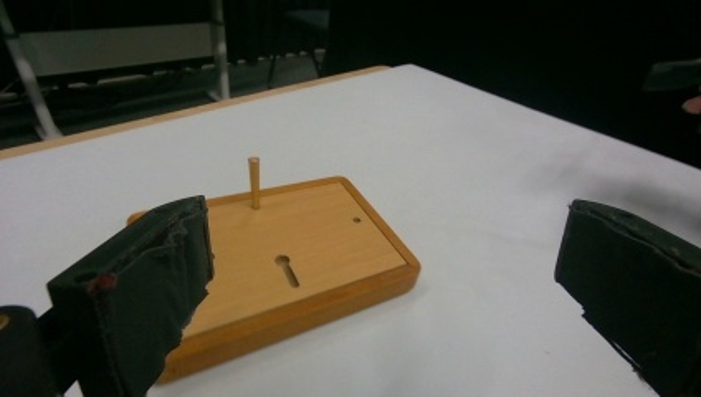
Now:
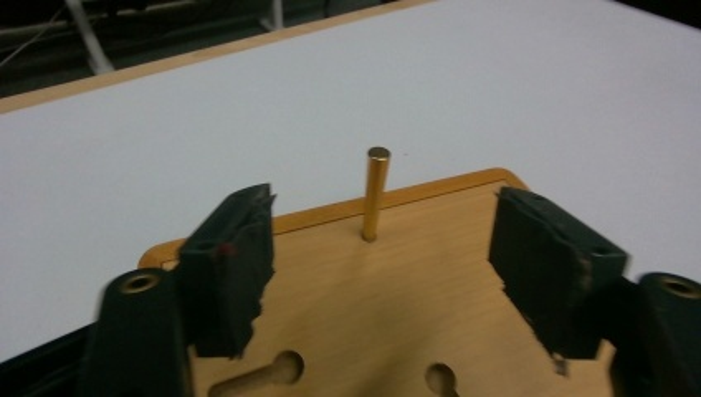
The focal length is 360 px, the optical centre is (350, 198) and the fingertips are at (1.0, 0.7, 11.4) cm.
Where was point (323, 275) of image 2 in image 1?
[227, 223]
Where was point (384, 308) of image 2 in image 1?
[259, 235]
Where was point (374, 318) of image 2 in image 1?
[253, 239]
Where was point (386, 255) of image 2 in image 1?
[265, 215]
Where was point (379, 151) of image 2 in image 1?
[254, 158]
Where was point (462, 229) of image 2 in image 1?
[312, 203]
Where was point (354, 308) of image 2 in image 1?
[243, 236]
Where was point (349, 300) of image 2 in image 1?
[241, 233]
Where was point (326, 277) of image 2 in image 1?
[229, 224]
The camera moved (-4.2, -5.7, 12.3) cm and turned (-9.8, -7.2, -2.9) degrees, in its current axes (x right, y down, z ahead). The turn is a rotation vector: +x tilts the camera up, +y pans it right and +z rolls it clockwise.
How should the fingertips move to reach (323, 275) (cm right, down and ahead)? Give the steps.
Same point in image 1: (227, 223)
Lens distortion: small
Without the rotation = (227, 223) rotated by (9.8, 7.2, 2.9) degrees = (276, 156)
Shift in y = 156 - 275 = -119 px
Pixels from centre = 156 - 198 = -42 px
Depth = (focal length * move down - pixels from centre * move ahead) / shift = (360 * (-5.7) - (-42) * 12.3) / (-119) = (-2052 - (-516.6)) / (-119) = -1535.4 / (-119) = 12.9 cm
Right of the camera = (x - centre x) * depth / focal length = (323 - 350) * 12.9 / 360 = -1.0 cm
Down from the camera = (y - centre y) * depth / focal length = (275 - 198) * 12.9 / 360 = 2.8 cm
Offset = (right, down, depth) - fingertips = (-1.0, 2.8, 12.9) - (1.0, 0.7, 11.4) = (-2.0, 2.1, 1.5) cm
Between the fingers? no
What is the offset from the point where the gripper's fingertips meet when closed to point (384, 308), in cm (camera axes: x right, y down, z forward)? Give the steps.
Same point in image 1: (259, 235)
Lens distortion: small
Without the rotation = (259, 235) rotated by (9.8, 7.2, 2.9) degrees = (306, 170)
Shift in y = 170 - 308 = -138 px
Pixels from centre = 170 - 198 = -28 px
Depth = (focal length * move down - pixels from centre * move ahead) / shift = (360 * (-5.7) - (-28) * 12.3) / (-138) = (-2052 - (-344.4)) / (-138) = -1707.6 / (-138) = 12.4 cm
Right of the camera = (x - centre x) * depth / focal length = (384 - 350) * 12.4 / 360 = 1.2 cm
Down from the camera = (y - centre y) * depth / focal length = (308 - 198) * 12.4 / 360 = 3.8 cm
Offset = (right, down, depth) - fingertips = (1.2, 3.8, 12.4) - (1.0, 0.7, 11.4) = (0.2, 3.1, 1.0) cm
Between the fingers? no
